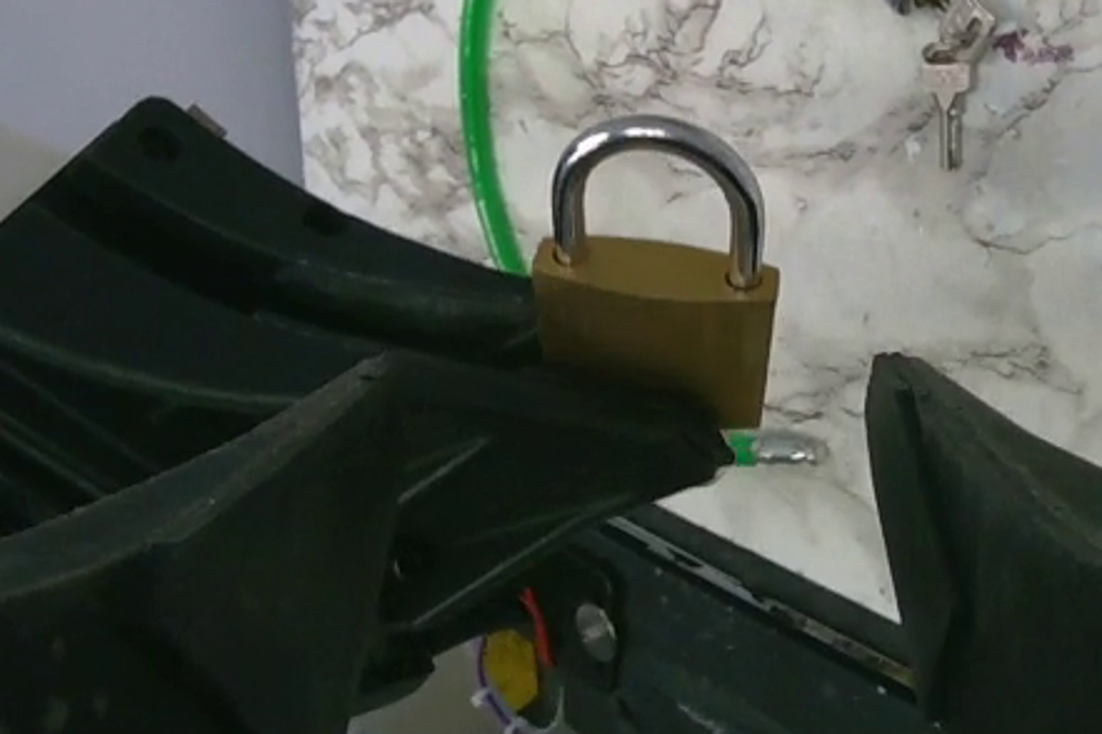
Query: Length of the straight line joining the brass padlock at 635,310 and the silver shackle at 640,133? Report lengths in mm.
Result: 27 mm
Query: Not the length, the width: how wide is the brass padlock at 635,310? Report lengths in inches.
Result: 1.4 in
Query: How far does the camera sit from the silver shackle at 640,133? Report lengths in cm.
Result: 13.4 cm
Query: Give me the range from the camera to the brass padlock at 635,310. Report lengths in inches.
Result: 5.6 in
